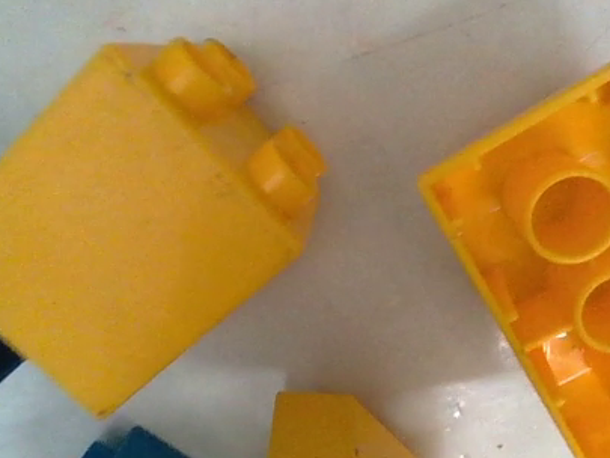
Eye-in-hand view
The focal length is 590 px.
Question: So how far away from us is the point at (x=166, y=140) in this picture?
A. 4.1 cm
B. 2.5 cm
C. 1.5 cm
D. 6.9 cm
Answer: D

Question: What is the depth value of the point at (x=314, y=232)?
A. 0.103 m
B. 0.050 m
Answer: A

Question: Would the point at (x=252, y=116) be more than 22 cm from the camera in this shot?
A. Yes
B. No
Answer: B

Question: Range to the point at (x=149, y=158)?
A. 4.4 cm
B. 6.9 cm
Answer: B

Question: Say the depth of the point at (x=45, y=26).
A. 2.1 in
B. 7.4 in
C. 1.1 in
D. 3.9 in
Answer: D

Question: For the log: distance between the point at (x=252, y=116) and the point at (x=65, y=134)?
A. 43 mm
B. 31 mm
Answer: B

